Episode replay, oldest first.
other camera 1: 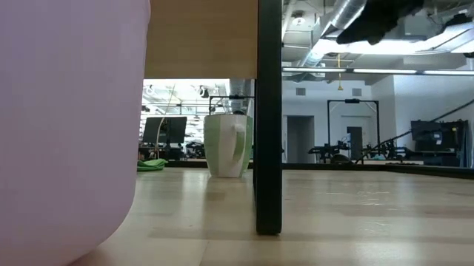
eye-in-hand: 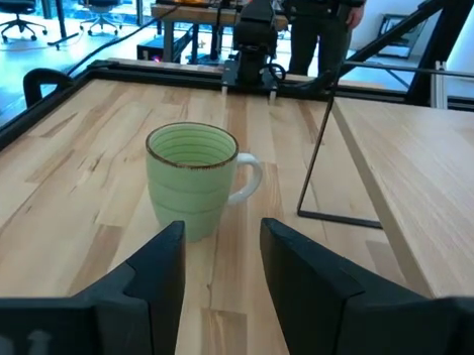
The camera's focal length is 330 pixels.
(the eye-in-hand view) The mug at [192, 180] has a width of 11 centimetres.
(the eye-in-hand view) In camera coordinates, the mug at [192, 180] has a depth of 28 centimetres.
